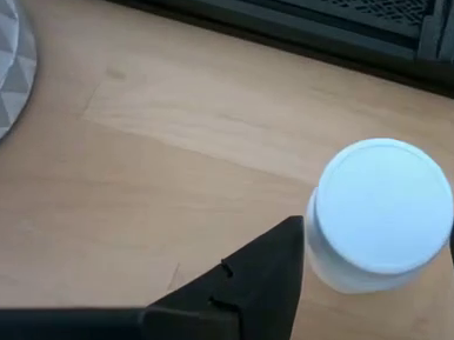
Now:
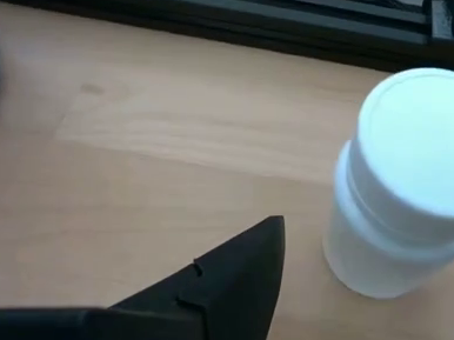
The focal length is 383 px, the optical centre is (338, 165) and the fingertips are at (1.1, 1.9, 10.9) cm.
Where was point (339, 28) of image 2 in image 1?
[333, 38]
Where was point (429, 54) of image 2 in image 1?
[415, 69]
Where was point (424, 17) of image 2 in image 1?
[415, 29]
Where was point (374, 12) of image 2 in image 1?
[369, 23]
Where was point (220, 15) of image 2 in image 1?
[230, 16]
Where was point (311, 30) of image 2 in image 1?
[310, 37]
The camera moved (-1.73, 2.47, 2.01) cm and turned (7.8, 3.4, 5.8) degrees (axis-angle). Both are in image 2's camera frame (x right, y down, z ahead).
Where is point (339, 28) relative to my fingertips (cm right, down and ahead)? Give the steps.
In image 1: (333, 38)
Lens distortion: small
Corrected for the turn = (333, 38) rotated by (-7.8, -3.4, -5.8) degrees = (301, 96)
Parallax in y = 96 - 28 = 68 px
Pixels from centre = 96 - 165 = -69 px
Depth = (focal length * move down - pixels from centre * move ahead) / parallax = (383 * 2.47 - (-69) * 2.01) / 68 = (946.01 - (-138.69)) / 68 = 1084.7 / 68 = 16.0 cm
Right of the camera = (x - centre x) * depth / focal length = (339 - 338) * 16.0 / 383 = 0.0 cm
Down from the camera = (y - centre y) * depth / focal length = (28 - 165) * 16.0 / 383 = -5.7 cm
Offset = (right, down, depth) - fingertips = (0.0, -5.7, 16.0) - (1.1, 1.9, 10.9) = (-1.1, -7.6, 5.1) cm
Between the fingers? no
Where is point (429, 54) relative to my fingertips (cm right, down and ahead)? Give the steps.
In image 1: (415, 69)
Lens distortion: small
Corrected for the turn = (415, 69) rotated by (-7.8, -3.4, -5.8) degrees = (383, 118)
Parallax in y = 118 - 54 = 64 px
Pixels from centre = 118 - 165 = -47 px
Depth = (focal length * move down - pixels from centre * move ahead) / parallax = (383 * 2.47 - (-47) * 2.01) / 64 = (946.01 - (-94.47)) / 64 = 1040.48 / 64 = 16.3 cm
Right of the camera = (x - centre x) * depth / focal length = (429 - 338) * 16.3 / 383 = 3.9 cm
Down from the camera = (y - centre y) * depth / focal length = (54 - 165) * 16.3 / 383 = -4.7 cm
Offset = (right, down, depth) - fingertips = (3.9, -4.7, 16.3) - (1.1, 1.9, 10.9) = (2.8, -6.6, 5.4) cm
Between the fingers? no
